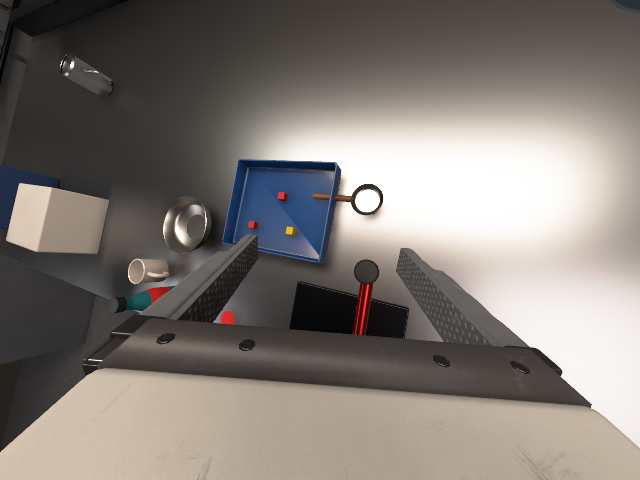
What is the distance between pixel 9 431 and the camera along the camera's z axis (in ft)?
8.252

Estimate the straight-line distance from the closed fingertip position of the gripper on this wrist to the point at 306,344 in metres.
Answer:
0.140

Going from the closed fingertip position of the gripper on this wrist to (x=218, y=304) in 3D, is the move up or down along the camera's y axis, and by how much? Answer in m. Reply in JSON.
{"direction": "down", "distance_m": 0.024}

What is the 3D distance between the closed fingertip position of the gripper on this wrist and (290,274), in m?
0.347

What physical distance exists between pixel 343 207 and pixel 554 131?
0.387 m

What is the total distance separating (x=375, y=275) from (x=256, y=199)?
0.397 meters

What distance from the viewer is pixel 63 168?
0.968 meters

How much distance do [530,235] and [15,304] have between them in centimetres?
308.5

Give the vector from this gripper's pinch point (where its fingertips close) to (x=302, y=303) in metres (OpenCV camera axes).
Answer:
(-0.046, 0.129, 0.296)

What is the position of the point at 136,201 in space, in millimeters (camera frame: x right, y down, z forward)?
(-624, -131, 771)

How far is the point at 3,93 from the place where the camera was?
1.566 meters

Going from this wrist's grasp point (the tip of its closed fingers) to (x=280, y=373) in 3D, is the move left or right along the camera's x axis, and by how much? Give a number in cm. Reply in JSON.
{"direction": "left", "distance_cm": 1.8}

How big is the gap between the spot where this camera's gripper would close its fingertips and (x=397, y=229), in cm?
29.9

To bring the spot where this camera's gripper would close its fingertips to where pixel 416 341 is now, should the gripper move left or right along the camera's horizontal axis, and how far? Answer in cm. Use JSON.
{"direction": "right", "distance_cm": 2.5}

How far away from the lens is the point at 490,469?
0.043m

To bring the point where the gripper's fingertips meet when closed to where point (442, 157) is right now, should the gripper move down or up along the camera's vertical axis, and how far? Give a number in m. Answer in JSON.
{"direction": "up", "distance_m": 0.175}

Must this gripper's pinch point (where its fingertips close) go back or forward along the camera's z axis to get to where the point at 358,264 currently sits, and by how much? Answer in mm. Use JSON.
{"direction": "forward", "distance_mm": 120}

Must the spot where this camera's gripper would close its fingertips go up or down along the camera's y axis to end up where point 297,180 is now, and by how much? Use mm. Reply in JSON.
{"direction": "up", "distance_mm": 158}

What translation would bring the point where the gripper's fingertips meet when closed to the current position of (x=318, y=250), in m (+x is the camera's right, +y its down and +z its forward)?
(-0.011, 0.011, 0.308)

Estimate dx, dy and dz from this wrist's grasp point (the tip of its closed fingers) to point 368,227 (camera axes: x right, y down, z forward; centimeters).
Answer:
(9.6, -3.9, 27.7)
